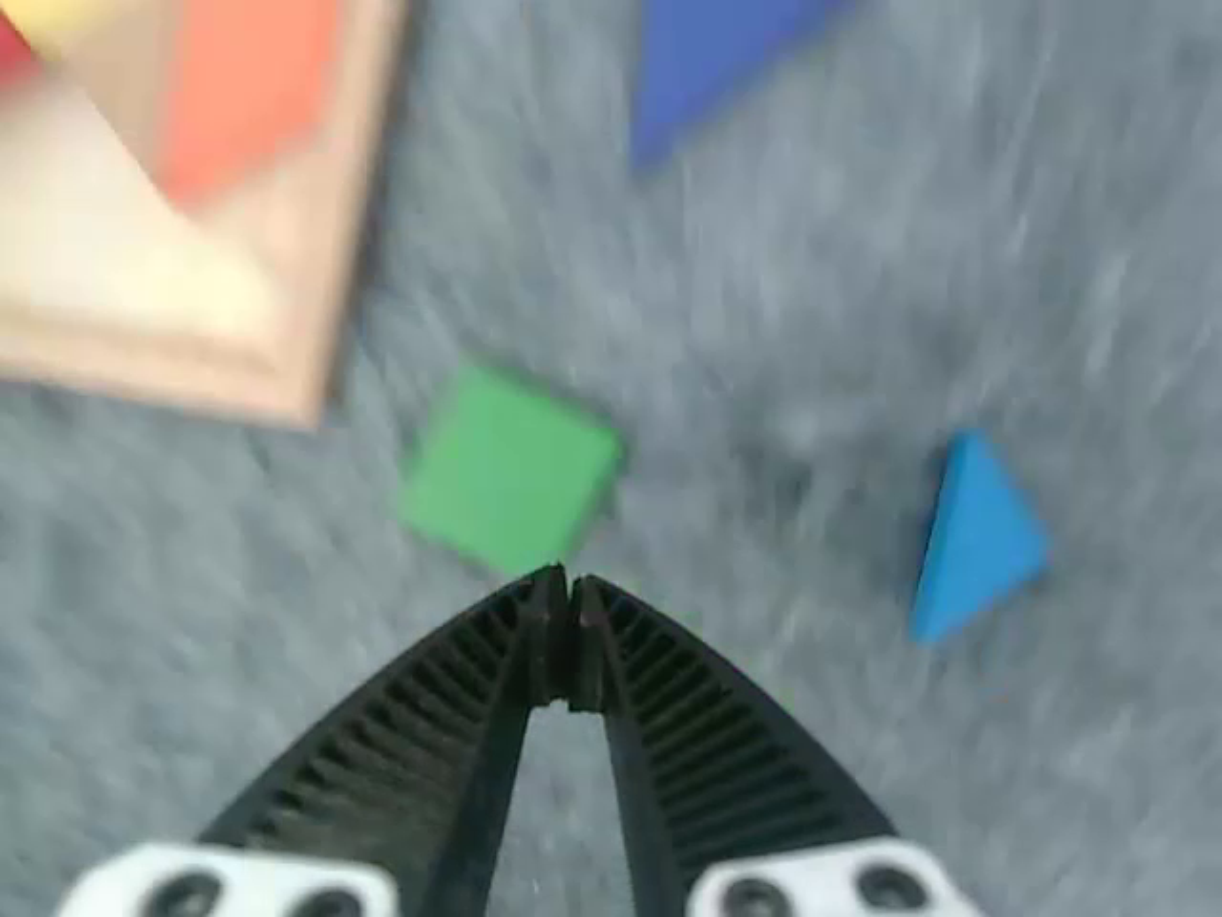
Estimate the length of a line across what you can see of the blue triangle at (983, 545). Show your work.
Real size ~ 2.6 cm
Edge pixels: (929, 533), (1044, 560)
Size in pixels = sqrt((1044 - 929)**2 + (560 - 533)**2) = 118 px
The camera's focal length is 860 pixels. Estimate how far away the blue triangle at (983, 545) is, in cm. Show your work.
Distance = focal length * real size / size in pixels = 860 * 2.6 / 118 = 18.9 cm
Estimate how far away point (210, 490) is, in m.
0.176
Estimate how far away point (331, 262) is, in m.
0.166
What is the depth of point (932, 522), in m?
0.190
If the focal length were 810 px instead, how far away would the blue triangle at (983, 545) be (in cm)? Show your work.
Distance = focal length * real size / size in pixels = 810 * 2.6 / 118 = 17.8 cm
